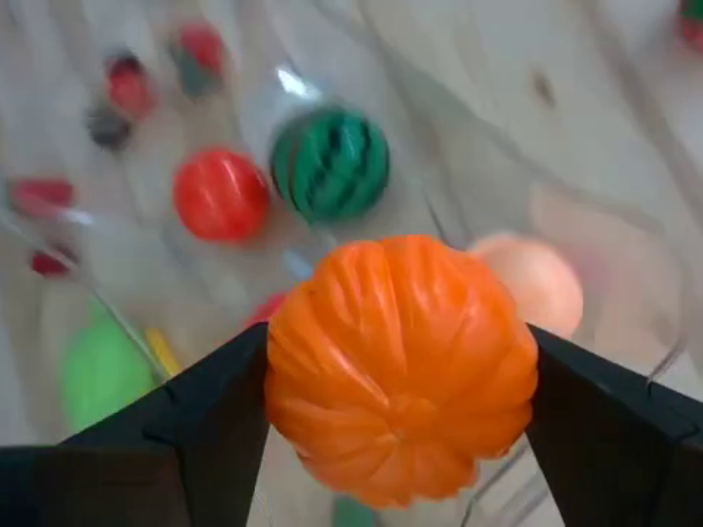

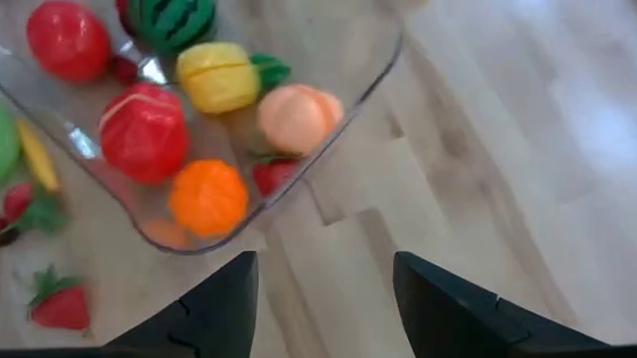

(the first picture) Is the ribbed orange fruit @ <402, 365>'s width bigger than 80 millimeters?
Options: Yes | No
No
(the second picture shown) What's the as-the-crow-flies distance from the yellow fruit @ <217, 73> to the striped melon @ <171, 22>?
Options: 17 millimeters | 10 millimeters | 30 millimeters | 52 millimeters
52 millimeters
